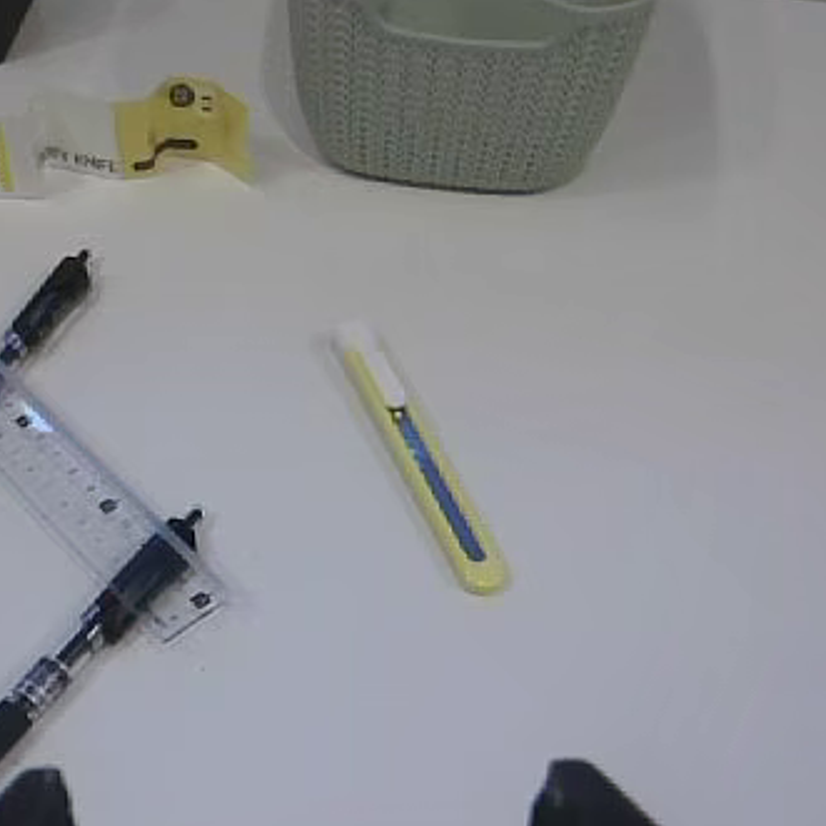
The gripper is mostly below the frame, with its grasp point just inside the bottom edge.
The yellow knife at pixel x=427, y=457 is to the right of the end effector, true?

yes

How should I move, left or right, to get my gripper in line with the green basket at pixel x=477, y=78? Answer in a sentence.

With the gripper as reference, the green basket at pixel x=477, y=78 sits to the right.

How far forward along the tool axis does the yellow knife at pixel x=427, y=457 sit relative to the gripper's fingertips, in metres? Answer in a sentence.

The fingertips would come level with the yellow knife at pixel x=427, y=457 after a forward move of 0.303 m.

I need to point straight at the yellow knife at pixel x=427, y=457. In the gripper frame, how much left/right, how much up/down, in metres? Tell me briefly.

Move 0.052 m right and 0.077 m down.

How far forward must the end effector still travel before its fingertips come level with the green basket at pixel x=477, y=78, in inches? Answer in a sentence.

Ignoring sideways offset, the green basket at pixel x=477, y=78 is ahead of the fingertips along the gripper's pointing direction by 16.3 in.

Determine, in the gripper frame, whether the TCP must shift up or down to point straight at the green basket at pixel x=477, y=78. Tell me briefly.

It's up in the gripper's frame.

